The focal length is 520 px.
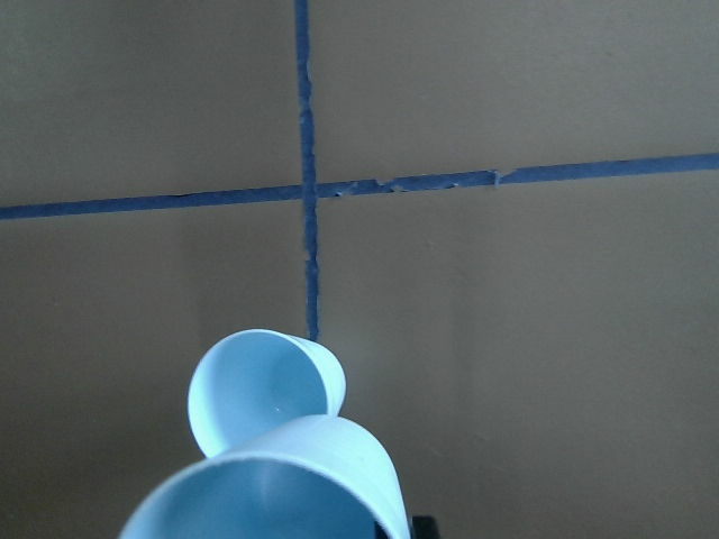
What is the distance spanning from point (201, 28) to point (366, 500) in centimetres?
35.4

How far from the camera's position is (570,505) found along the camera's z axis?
314 millimetres

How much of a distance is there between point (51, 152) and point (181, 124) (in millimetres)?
108

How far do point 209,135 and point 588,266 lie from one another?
10.70 inches

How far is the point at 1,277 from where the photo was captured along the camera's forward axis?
39.2 cm

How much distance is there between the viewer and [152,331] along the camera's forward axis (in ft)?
1.207

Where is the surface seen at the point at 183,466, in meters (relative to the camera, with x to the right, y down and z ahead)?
(-0.122, 0.137, 0.357)

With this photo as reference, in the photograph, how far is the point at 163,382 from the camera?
363mm

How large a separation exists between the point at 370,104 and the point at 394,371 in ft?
0.591

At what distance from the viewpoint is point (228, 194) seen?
367mm

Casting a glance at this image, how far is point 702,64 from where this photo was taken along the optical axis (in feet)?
1.055

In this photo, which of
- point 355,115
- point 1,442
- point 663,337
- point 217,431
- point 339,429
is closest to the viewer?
point 339,429

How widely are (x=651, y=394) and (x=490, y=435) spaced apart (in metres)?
0.098

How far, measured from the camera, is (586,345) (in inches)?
12.59

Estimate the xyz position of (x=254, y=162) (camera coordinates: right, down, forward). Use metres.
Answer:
(-0.075, -0.074, 0.366)

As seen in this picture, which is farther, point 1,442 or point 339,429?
point 1,442

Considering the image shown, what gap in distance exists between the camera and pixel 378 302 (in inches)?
13.52

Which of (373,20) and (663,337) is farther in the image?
(373,20)

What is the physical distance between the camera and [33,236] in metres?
0.390

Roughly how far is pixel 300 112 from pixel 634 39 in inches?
8.73

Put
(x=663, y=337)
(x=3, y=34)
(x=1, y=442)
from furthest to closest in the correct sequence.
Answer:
1. (x=3, y=34)
2. (x=1, y=442)
3. (x=663, y=337)

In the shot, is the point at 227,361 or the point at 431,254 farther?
the point at 431,254

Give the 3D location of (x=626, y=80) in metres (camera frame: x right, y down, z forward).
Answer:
(0.168, -0.119, 0.329)
